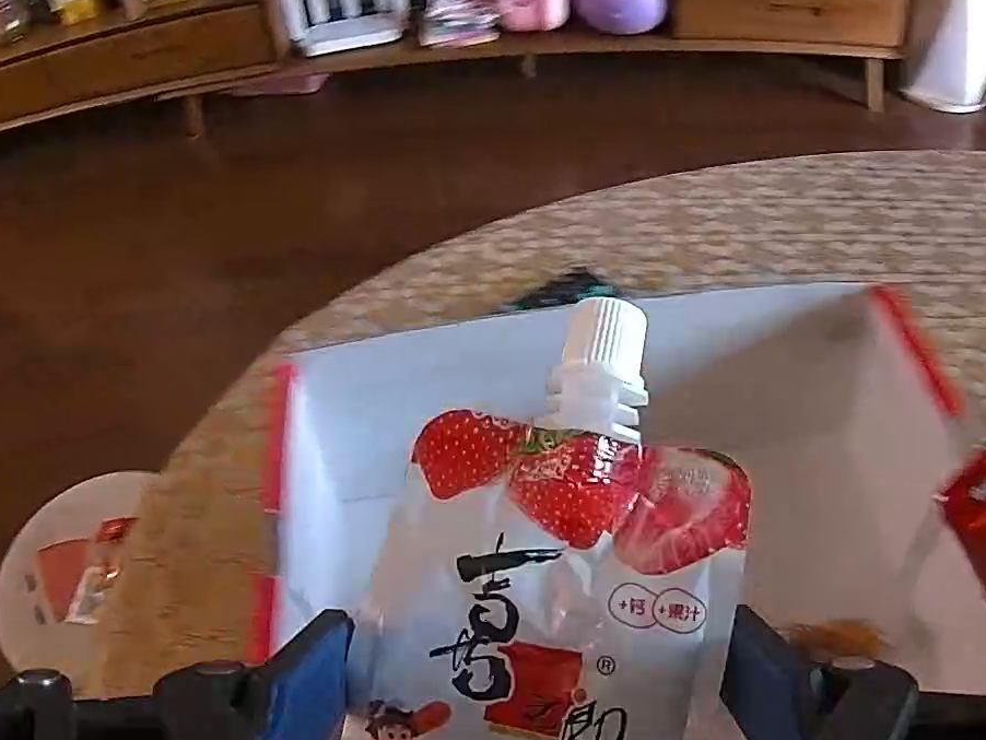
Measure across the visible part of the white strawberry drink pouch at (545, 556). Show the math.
Physical size: about 6.2 cm
Endpoints: (390, 527), (736, 592)
Size in pixels = sqrt((736 - 390)^2 + (592 - 527)^2) = 352 px
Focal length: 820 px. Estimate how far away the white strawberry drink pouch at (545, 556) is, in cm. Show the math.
Depth = focal length * physical size / size in pixels = 820 * 6.2 / 352 = 14.4 cm
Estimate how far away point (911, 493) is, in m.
0.345
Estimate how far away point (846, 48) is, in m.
1.523
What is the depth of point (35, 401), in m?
1.239
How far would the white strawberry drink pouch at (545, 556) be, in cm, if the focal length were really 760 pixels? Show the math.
Depth = focal length * physical size / size in pixels = 760 * 6.2 / 352 = 13.4 cm
